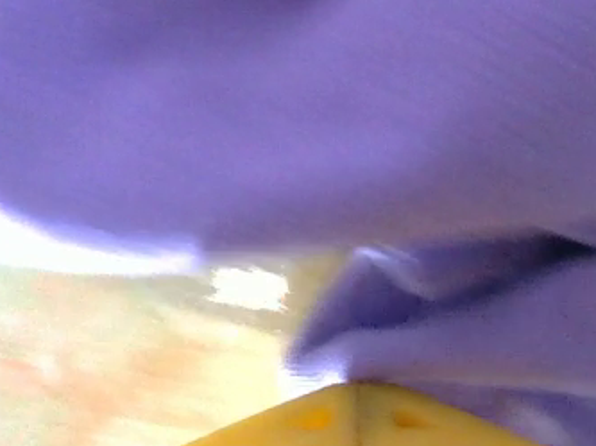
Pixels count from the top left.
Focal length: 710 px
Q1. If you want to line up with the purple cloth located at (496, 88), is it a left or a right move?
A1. right

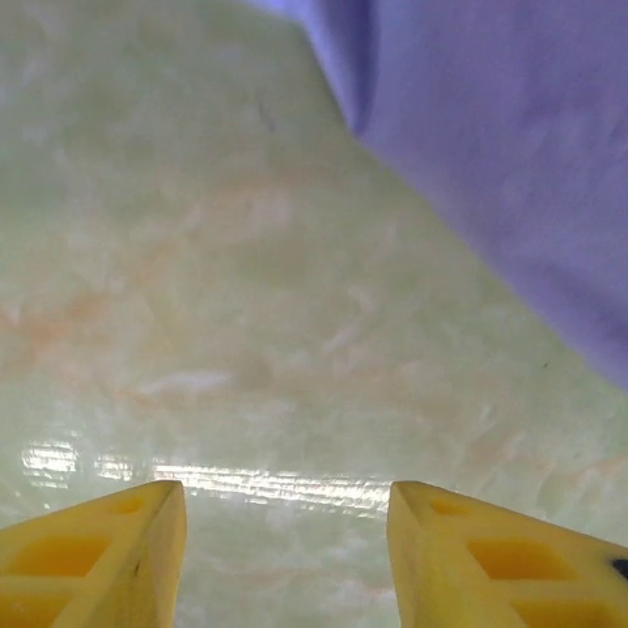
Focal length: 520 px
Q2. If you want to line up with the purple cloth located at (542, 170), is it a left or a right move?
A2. right

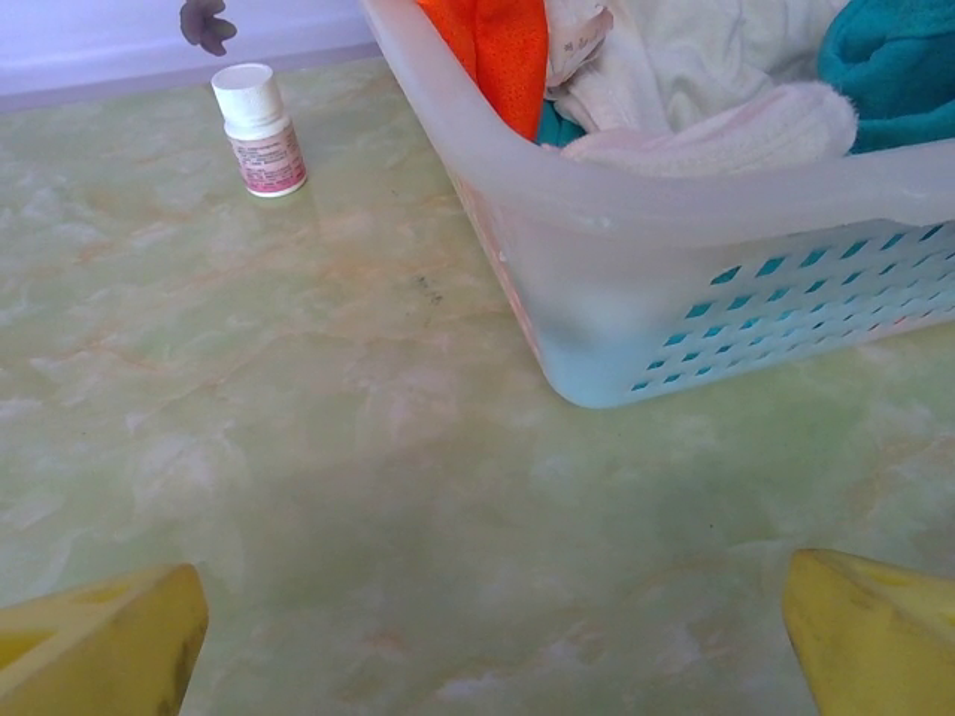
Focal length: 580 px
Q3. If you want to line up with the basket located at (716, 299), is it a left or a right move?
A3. right

